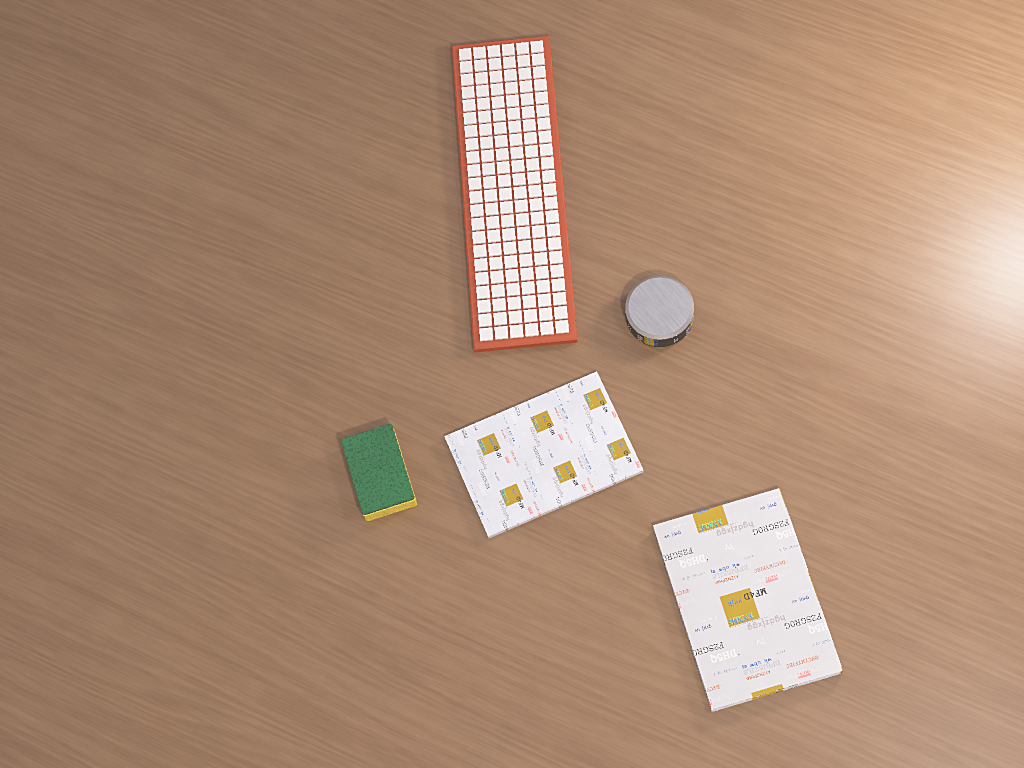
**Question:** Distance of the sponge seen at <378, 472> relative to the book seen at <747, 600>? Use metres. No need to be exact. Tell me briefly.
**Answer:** ~0.5 m

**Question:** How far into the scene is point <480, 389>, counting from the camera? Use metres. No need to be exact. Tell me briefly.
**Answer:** Somewhere near 2.5 m.

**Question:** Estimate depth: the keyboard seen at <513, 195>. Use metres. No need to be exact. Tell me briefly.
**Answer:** 2.6 m or so.

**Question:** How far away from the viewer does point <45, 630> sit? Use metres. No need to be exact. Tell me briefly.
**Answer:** It's roughly 2.5 m from the lens.

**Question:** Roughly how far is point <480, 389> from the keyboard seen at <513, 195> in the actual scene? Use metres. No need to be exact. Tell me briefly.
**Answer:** Estimated: 0.3 m.

